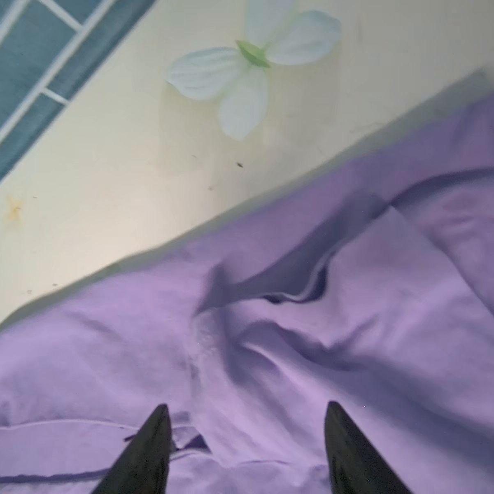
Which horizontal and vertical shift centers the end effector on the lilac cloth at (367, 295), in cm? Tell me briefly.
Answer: The offset is 6.9 centimeters right and 0.2 centimeters up.
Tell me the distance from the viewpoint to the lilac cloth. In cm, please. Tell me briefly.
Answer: 15.1 centimeters, roughly.
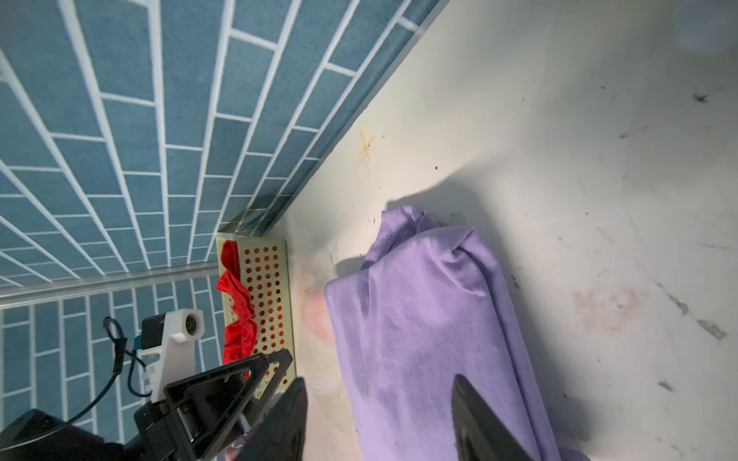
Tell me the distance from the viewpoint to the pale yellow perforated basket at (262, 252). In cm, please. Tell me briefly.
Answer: 45.1 centimeters, roughly.
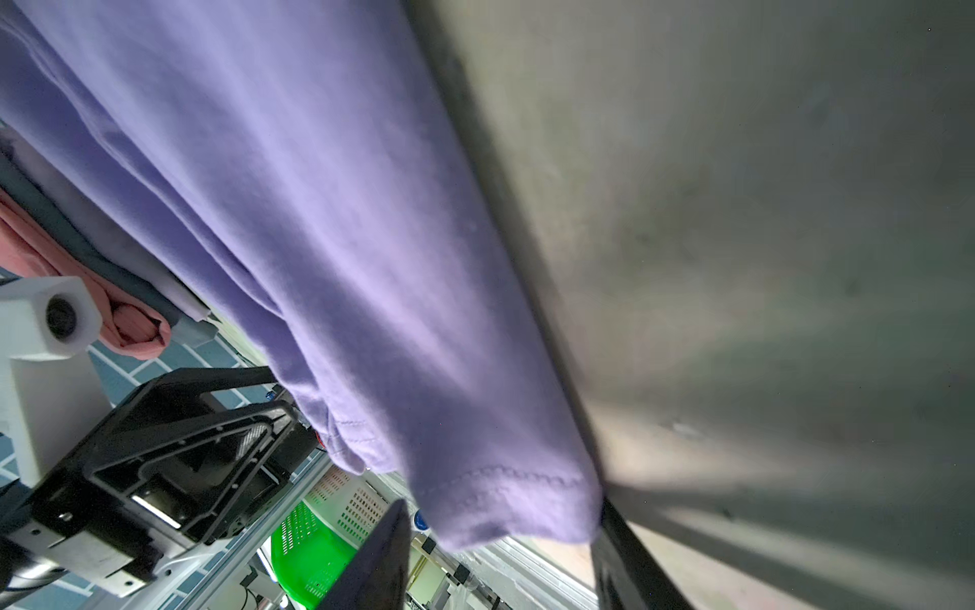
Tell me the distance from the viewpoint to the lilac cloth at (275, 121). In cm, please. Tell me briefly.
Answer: 5.0 centimeters, roughly.
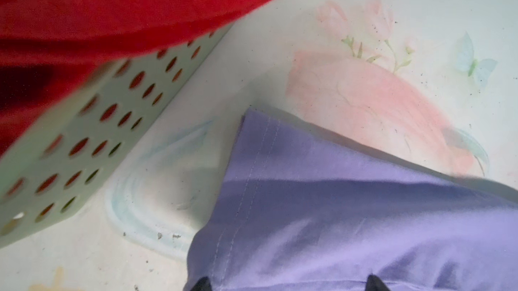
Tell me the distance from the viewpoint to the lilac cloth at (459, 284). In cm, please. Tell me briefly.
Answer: 18.1 centimeters, roughly.
